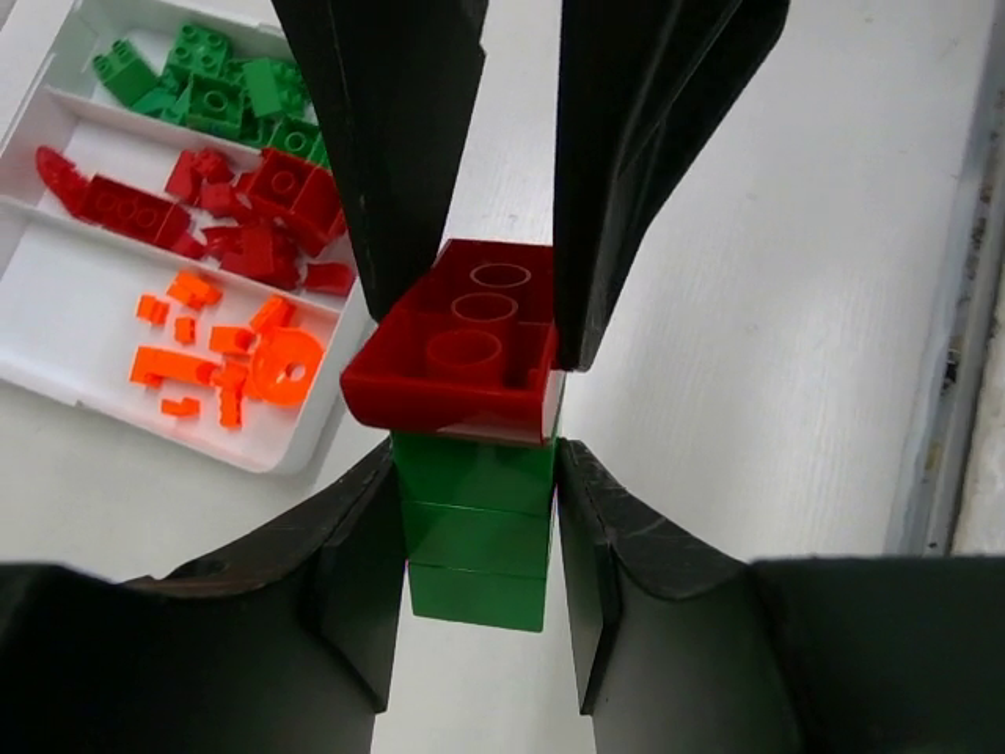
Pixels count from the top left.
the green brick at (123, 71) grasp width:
3.0 cm.
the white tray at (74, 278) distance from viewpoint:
41.5 cm.
